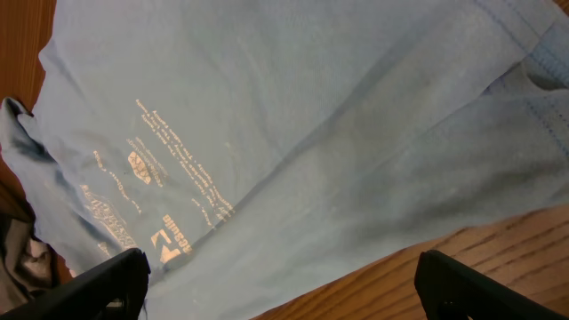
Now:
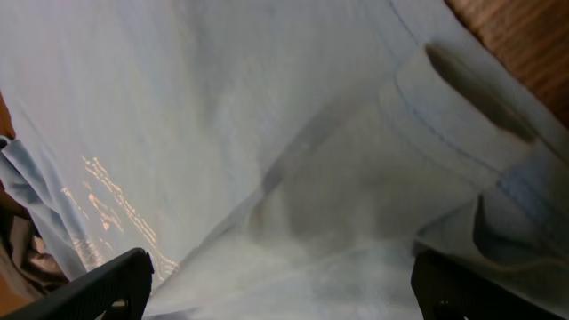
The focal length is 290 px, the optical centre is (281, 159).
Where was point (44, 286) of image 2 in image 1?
[29, 292]
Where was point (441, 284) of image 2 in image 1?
on the gripper
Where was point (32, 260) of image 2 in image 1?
[25, 263]
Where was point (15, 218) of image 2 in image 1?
[13, 221]
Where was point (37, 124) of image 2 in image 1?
[83, 132]
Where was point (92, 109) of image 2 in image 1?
[160, 122]
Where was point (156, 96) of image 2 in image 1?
[228, 116]
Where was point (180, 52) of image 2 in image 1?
[257, 90]
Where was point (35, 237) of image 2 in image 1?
[31, 241]
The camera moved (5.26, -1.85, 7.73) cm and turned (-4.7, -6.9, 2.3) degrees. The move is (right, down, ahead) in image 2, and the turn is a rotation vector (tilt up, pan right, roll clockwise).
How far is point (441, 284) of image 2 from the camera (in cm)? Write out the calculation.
Match in image 1: it moves with the camera, so can't triangulate
Depth by eye ≈ 8.0 cm
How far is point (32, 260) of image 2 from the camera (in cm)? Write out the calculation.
Match in image 1: (25, 263)
Lens distortion: small
With the camera's turn undone = (25, 263) rotated by (4.7, 6.9, -2.3) degrees = (90, 237)
Parallax in x = 90 − 32 = 58 px
Pixels from centre = 90 − 281 = -191 px
Depth = (focal length × move right − pixels from centre × move ahead) ÷ parallax = (290 × 5.26 − (-191) × 7.73) ÷ 58 = (1525.4 − (-1476.43)) ÷ 58 = 3001.83 ÷ 58 = 51.8 cm
